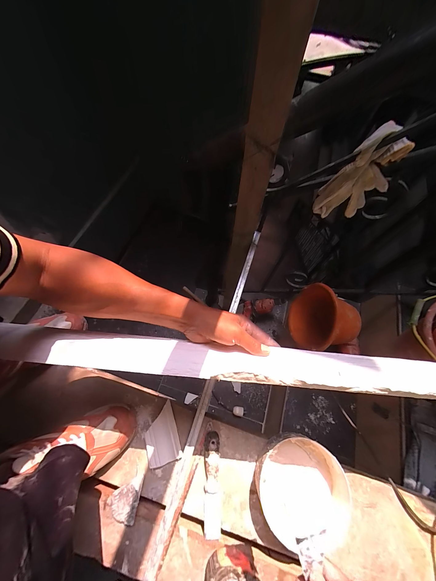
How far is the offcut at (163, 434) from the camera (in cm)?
47.5
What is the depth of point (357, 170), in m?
0.36
